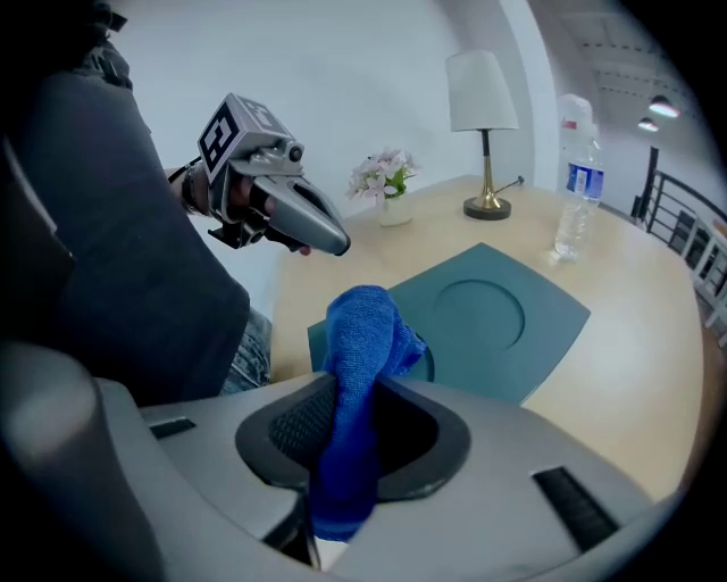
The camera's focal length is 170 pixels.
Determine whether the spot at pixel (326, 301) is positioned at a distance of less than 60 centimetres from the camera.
Yes
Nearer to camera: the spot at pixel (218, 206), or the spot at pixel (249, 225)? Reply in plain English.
Comparing the spot at pixel (218, 206) with the spot at pixel (249, 225), the nearer to the camera is the spot at pixel (218, 206).
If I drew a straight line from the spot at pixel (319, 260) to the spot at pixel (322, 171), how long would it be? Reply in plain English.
Straight-line distance, the spot at pixel (319, 260) to the spot at pixel (322, 171): 35.4 centimetres.
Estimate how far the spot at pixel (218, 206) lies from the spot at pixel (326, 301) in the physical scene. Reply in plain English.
Going straight from the spot at pixel (326, 301) to the spot at pixel (218, 206) covers 22.5 centimetres.
